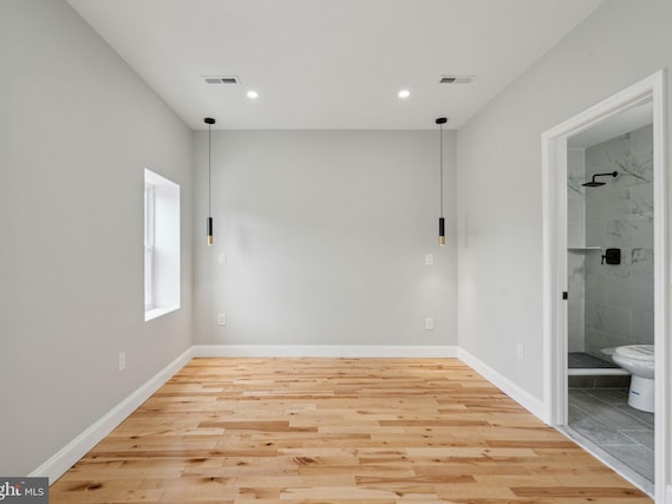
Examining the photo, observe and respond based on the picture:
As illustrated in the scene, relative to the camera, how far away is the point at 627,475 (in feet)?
6.66

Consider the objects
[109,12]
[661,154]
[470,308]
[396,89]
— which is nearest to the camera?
[661,154]

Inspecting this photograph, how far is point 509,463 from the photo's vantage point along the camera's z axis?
86.1 inches

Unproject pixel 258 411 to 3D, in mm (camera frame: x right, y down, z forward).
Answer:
(-607, 1246, 2932)

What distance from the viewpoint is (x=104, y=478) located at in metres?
2.08

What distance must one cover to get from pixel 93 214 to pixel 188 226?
1815 mm

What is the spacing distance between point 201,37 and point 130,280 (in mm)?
1829

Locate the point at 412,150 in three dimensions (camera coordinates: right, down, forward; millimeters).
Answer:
(906, -1195, 4366)

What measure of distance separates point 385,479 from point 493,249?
230cm

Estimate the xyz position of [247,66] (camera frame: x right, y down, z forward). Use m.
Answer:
(-0.68, -1.42, 2.87)

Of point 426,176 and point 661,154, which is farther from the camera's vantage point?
point 426,176

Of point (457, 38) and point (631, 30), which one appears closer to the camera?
point (631, 30)

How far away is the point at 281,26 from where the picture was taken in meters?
2.37

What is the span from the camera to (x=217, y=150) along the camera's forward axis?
439 cm

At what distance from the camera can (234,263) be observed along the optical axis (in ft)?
14.4

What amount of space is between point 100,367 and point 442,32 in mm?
3140

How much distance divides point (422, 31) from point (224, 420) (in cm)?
303

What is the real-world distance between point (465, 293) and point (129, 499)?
3.46 metres

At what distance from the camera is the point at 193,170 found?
438 cm

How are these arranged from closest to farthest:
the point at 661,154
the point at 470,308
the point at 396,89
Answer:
the point at 661,154
the point at 396,89
the point at 470,308

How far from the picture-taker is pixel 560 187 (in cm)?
260

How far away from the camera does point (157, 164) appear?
11.2ft

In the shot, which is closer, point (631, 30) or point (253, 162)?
point (631, 30)
